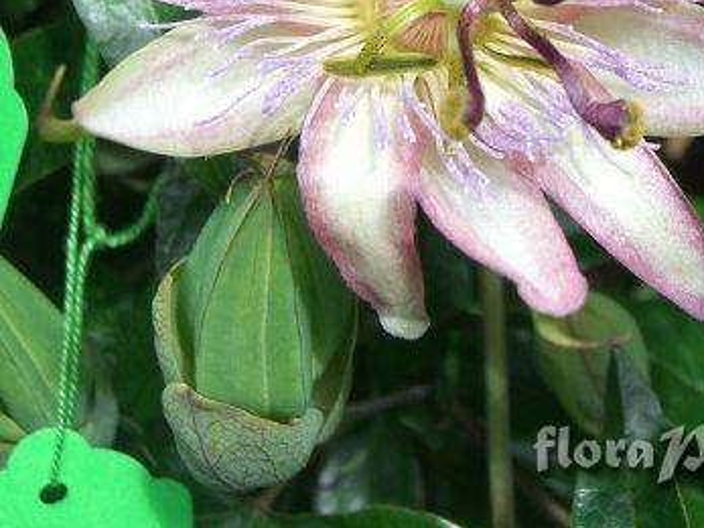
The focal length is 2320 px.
From the image, the width of the green unopened bud at x=252, y=338 is estimated at 21 millimeters.
The overall length of the green unopened bud at x=252, y=338 works out to 35 millimeters.
The distance from the camera to the green cord at x=78, y=267 is 268 millimeters.
As the crow flies, the flower center at x=467, y=15 to the green unopened bud at x=252, y=338 is 42 millimeters.
